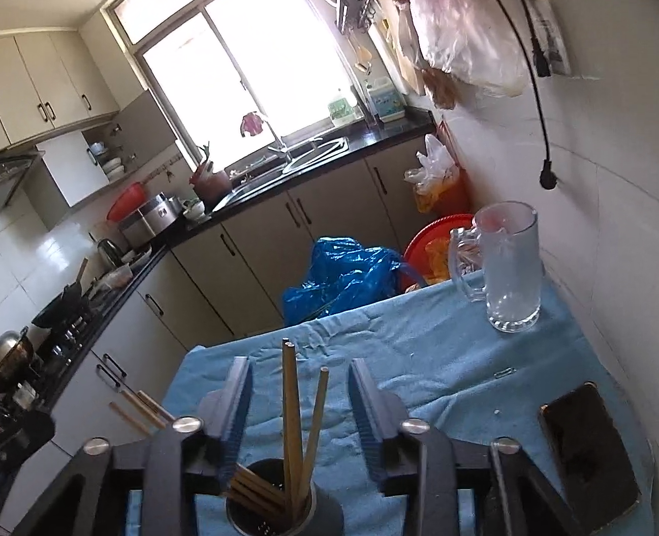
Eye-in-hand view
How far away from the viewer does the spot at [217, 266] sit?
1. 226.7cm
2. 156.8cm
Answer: 2
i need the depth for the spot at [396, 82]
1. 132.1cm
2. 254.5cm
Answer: 1
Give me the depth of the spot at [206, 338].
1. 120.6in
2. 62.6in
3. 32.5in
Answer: 2
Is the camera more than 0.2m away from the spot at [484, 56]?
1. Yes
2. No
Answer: 1
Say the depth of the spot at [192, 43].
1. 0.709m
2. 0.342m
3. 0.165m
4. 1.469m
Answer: 4
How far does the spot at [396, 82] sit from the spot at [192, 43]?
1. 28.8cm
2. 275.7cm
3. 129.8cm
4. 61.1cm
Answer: 3
